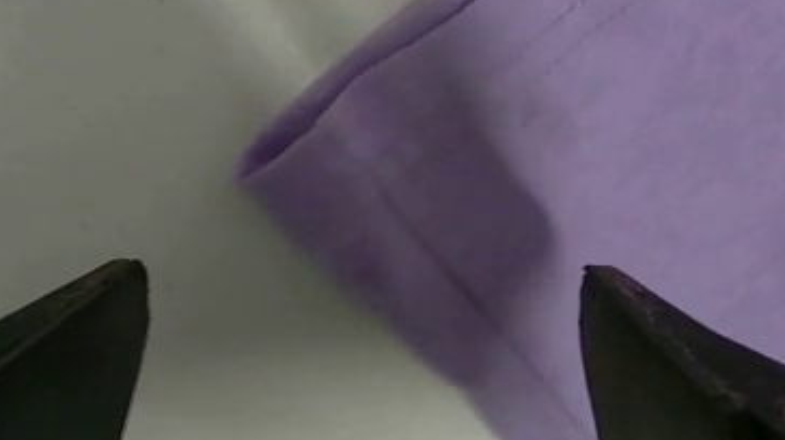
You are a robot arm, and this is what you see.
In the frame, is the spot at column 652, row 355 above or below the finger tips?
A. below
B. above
A

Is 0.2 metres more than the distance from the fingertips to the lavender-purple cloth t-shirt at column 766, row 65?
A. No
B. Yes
B

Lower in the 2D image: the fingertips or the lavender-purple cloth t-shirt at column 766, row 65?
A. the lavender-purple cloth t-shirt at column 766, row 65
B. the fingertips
B

